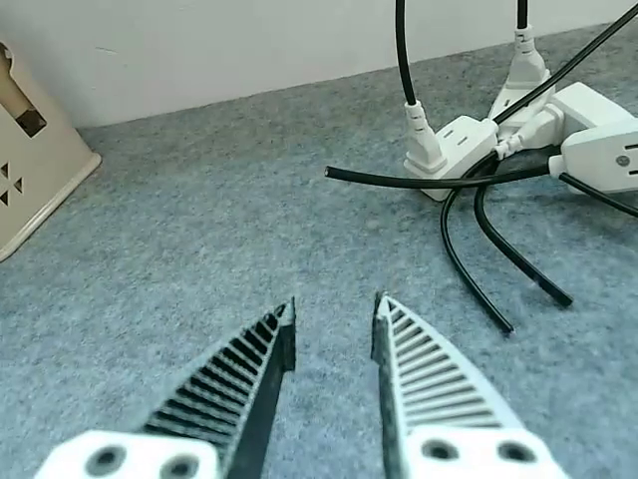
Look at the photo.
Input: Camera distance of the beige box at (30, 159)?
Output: About 38.3 centimeters
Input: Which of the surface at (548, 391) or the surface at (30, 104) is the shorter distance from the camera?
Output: The surface at (548, 391)
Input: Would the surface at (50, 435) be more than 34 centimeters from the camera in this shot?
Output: No
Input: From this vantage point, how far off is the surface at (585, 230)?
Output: About 21.2 centimeters
